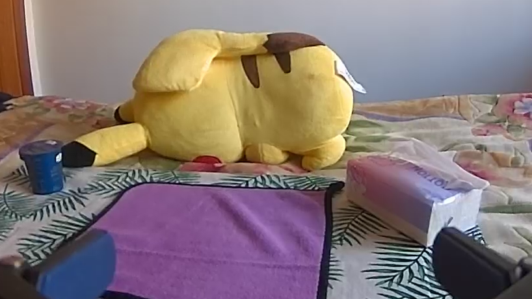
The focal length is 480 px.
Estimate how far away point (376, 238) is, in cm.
51.6
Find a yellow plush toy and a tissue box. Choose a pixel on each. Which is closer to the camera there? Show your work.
Yellow plush toy: pixel (214, 93), depth ~ 79.2 cm
Tissue box: pixel (420, 199), depth ~ 49.2 cm
Compare the depths: 49.2 < 79.2
Answer: tissue box
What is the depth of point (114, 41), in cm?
192.1
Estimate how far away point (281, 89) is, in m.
0.78
